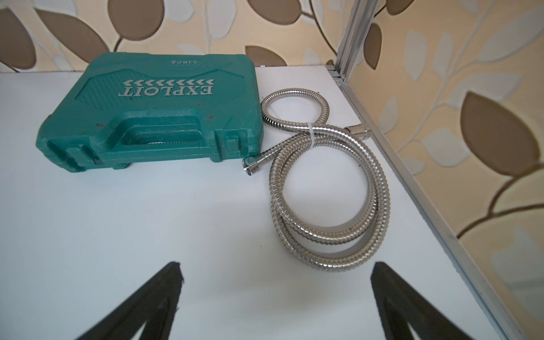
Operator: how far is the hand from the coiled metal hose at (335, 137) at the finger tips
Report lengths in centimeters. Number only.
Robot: 23.9
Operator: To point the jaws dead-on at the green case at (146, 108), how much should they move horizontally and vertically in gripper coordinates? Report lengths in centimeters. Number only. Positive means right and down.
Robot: -16.8, -4.3
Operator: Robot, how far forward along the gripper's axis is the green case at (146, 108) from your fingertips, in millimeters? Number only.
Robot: 189
